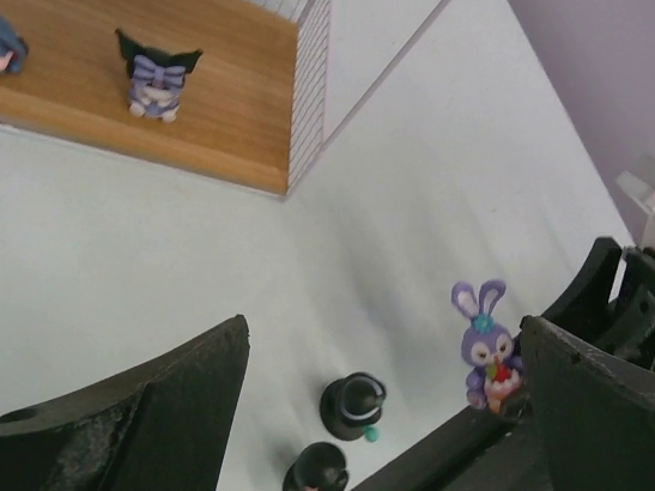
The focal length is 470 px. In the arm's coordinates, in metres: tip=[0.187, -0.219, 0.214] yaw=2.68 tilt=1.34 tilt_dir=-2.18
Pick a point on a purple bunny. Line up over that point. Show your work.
Purple bunny: pixel (487, 349)
Where the gripper would land: (219, 408)
Gap right in the image ≈ 0.145 m
Gap up in the image ≈ 0.036 m
Image right, in the arm's axes = (cos(yaw), sin(yaw)) = (cos(2.68), sin(2.68)) = (-0.895, 0.445)
Image up, in the arm's axes = (-sin(yaw), cos(yaw)) = (-0.445, -0.895)
Move = gap right * image right + gap up * image up = 0.145 * (-0.895, 0.445) + 0.036 * (-0.445, -0.895) = (-0.146, 0.032) m
Goal = tip + move = (0.187, -0.219) + (-0.146, 0.032) = (0.041, -0.187) m
Distance to move = sqrt((-0.146)^2 + 0.032^2) = 0.149 m
Already lined up (within 0.02 m)? 0.149 >= 0.02, so no
